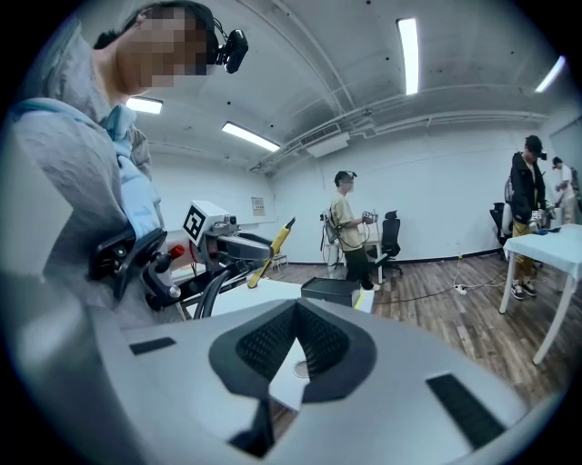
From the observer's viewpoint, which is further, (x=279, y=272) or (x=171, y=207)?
(x=279, y=272)

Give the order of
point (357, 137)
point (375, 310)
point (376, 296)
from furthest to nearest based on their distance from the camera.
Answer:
point (357, 137)
point (376, 296)
point (375, 310)

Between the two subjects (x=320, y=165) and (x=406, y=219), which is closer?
(x=406, y=219)

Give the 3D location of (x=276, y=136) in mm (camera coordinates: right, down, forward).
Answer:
(-447, -2234, 2846)

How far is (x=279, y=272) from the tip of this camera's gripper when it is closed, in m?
3.594

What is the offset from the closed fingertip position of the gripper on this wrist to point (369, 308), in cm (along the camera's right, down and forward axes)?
(31.0, 26.4, 37.7)

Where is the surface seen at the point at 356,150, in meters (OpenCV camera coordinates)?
(1.410, -1.912, 2.810)

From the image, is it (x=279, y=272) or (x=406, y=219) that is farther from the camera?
(x=279, y=272)

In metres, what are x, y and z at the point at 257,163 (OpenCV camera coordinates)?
(-0.954, -1.695, 3.176)

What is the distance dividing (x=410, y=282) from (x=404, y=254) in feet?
3.165

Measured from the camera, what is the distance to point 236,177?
131.65 inches

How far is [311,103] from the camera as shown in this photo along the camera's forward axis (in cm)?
173.7

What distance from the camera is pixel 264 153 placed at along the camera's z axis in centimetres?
341.9

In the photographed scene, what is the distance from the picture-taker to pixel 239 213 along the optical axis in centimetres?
334.1

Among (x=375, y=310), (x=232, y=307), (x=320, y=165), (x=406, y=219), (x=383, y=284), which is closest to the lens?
(x=232, y=307)

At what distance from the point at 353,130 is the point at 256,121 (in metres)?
1.919

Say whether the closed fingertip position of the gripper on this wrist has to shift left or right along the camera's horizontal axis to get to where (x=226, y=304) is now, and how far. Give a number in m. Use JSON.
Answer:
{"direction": "left", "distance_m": 0.394}

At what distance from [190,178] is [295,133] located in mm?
2566

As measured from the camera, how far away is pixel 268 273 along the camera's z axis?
3.468 meters

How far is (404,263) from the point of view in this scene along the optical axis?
2.441m

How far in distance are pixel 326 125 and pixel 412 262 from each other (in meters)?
3.270

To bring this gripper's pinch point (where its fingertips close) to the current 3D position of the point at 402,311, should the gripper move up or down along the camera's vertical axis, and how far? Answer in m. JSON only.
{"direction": "down", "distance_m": 0.860}

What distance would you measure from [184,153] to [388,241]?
4489 millimetres

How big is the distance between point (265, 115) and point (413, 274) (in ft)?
13.098

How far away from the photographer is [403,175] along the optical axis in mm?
2323

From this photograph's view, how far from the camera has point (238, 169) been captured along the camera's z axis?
339.7 centimetres

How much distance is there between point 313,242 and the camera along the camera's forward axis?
3686 mm
